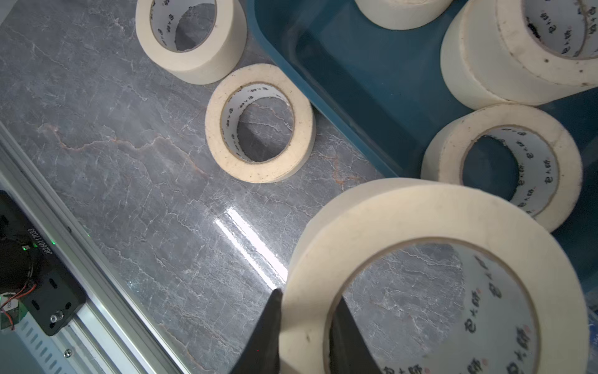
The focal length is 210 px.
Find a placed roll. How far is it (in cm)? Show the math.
Location: (258, 81)
Opposite edges: (219, 84), (298, 169)
Span in the image = √((298 - 219)² + (169 - 84)²) = 116 px
Physical span ≈ 12.0 cm
Distance = focal length · physical span / span in the image = 210 · 12.0 / 116 = 21.7 cm
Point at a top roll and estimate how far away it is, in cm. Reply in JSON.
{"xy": [395, 14], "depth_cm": 20.8}
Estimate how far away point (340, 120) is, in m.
0.172
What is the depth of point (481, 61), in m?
0.172
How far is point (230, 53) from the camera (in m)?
0.243
